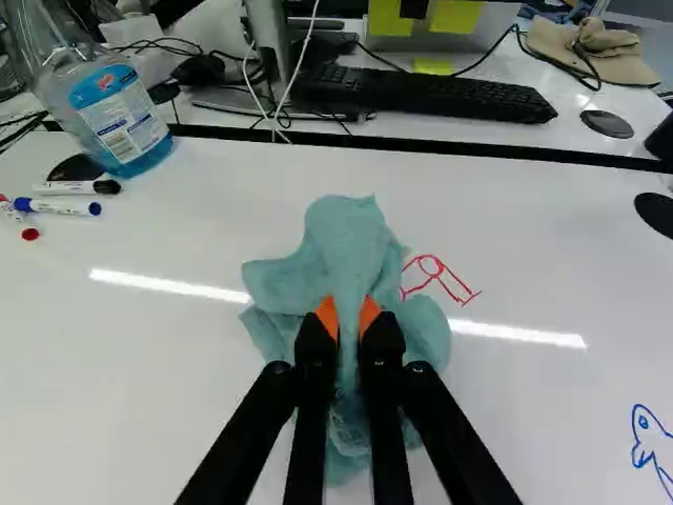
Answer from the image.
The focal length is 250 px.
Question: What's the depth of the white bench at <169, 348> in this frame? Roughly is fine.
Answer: 0.22 meters.

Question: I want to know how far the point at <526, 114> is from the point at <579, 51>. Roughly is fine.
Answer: ~0.29 meters

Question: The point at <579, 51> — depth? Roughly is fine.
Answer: Depth: 0.50 meters.

